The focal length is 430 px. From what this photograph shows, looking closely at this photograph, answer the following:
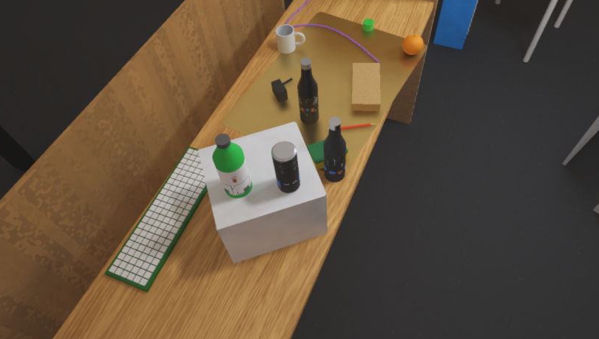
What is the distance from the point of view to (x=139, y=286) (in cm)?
107.5

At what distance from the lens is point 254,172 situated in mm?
1026

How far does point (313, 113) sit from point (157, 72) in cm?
49.2

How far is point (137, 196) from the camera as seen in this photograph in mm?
1396

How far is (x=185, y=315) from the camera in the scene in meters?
1.040

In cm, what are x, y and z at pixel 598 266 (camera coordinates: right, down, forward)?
(121.4, 39.5, 176.1)

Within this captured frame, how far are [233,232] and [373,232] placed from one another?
1059 millimetres

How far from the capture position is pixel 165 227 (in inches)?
45.76

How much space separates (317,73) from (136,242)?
0.795 m

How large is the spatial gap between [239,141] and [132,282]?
1.465ft

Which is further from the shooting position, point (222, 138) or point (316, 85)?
point (316, 85)

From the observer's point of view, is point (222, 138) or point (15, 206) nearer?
point (222, 138)

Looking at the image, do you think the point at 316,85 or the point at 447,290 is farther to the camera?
the point at 447,290

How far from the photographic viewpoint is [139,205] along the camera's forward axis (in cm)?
142.2

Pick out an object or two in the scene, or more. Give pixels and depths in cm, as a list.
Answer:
- bottle [308,94]: 124.0 cm
- keyboard [161,224]: 116.6 cm

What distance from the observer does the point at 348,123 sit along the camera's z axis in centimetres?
134.3

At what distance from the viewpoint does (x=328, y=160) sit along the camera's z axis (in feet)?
3.759

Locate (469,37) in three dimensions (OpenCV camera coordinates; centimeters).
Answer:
(101.4, -78.9, 257.9)
